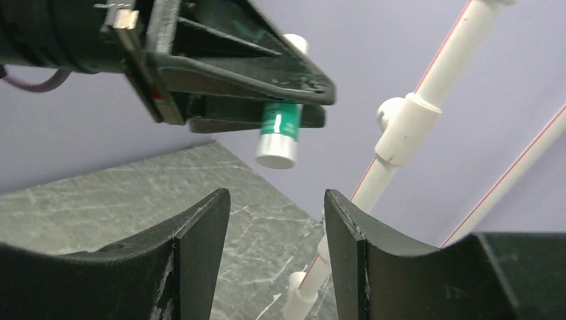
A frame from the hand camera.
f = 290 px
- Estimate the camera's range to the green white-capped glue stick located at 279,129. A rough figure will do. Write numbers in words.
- fourteen centimetres
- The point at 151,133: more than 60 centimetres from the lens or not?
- yes
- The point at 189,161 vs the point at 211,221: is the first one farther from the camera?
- yes
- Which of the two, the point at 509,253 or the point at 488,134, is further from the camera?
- the point at 488,134
